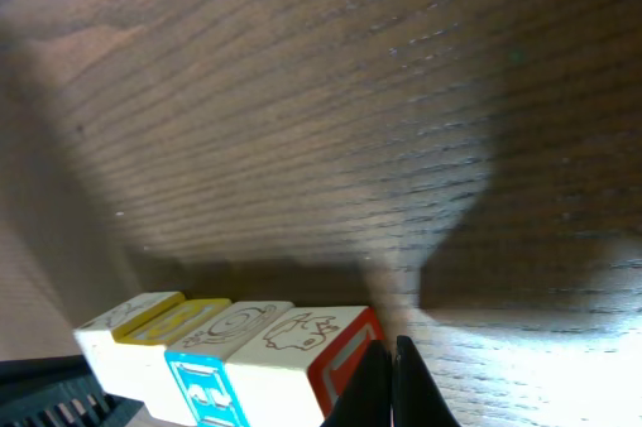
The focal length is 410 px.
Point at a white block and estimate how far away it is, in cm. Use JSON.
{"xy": [290, 370], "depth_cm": 9.4}
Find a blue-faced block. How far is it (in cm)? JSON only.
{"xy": [197, 355], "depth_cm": 11.2}
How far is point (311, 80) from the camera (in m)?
0.10
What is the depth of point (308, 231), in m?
0.12
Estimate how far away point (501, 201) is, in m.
0.09
